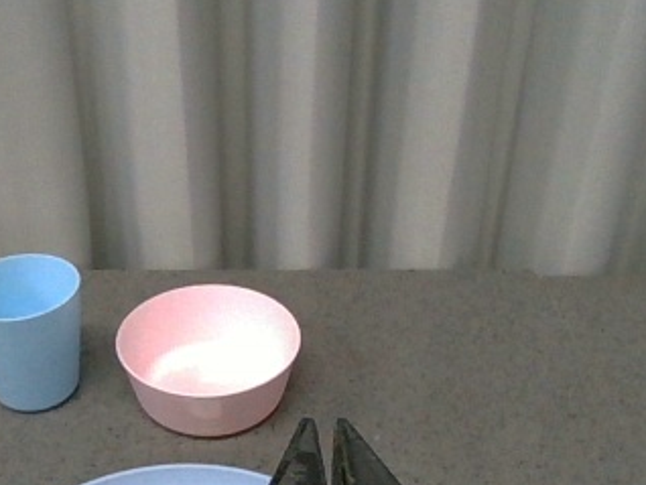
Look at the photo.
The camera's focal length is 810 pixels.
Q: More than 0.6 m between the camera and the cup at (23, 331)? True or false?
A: False.
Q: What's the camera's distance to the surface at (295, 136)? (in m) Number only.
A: 0.651
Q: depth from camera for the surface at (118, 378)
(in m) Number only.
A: 0.553
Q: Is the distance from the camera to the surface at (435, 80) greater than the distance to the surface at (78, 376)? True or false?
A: True.
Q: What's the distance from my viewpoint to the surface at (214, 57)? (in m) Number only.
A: 0.634
